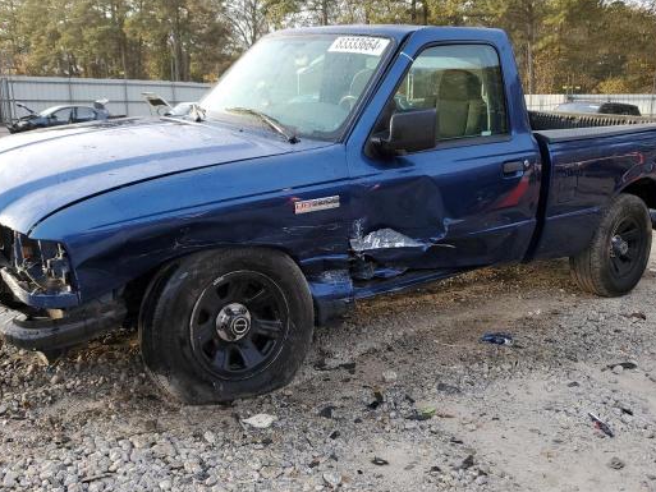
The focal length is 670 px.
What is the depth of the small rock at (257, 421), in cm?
327.9
